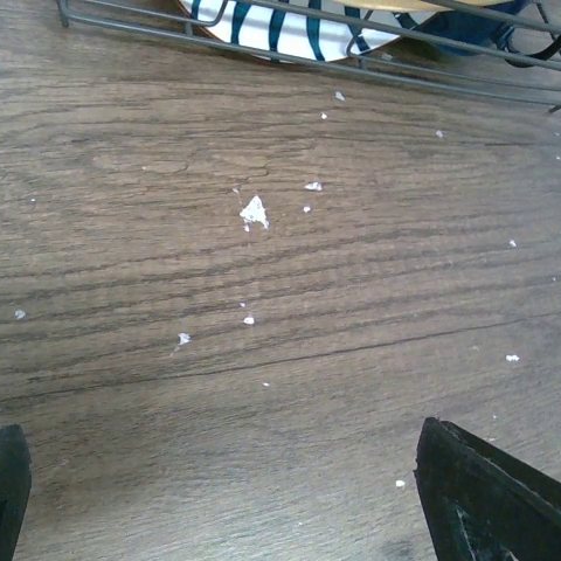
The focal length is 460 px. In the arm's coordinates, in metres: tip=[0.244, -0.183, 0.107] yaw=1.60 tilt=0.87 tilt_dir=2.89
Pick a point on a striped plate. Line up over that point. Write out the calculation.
Striped plate: at (270, 29)
Going straight down, the gripper lands at: (147, 462)
Gap right in the picture ≈ 0.055 m
Gap up in the picture ≈ 0.228 m
Picture right, in the arm's axes = (cos(yaw), sin(yaw)) = (cos(1.60), sin(1.60)) = (-0.029, 1.000)
Picture up, in the arm's axes = (-sin(yaw), cos(yaw)) = (-1.000, -0.029)
Move = gap right × picture right + gap up × picture up = 0.055 × (-0.029, 1.000) + 0.228 × (-1.000, -0.029) = (-0.230, 0.048) m
Target = tip + move = (0.244, -0.183) + (-0.230, 0.048) = (0.014, -0.135) m
Distance to move = √((-0.230)² + 0.048²) = 0.235 m
Lined up before moving (within 0.02 m)? 0.235 ≥ 0.02, so no
